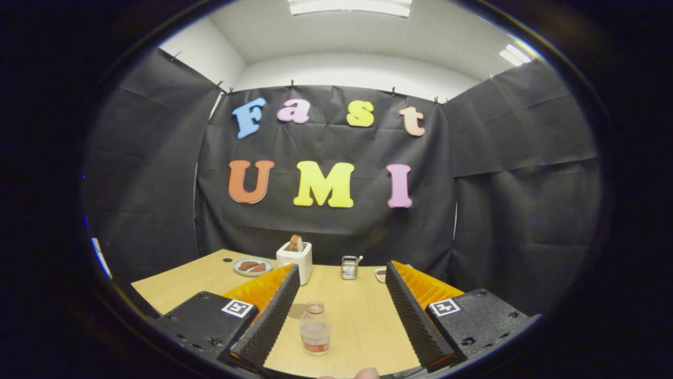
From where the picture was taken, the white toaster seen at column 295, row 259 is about 624 mm away.
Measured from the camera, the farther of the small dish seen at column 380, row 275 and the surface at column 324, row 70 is the surface at column 324, row 70.
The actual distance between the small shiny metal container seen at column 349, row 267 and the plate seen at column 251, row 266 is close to 485 mm.
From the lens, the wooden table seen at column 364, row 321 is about 391 mm away.
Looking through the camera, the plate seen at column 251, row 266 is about 739 mm away.
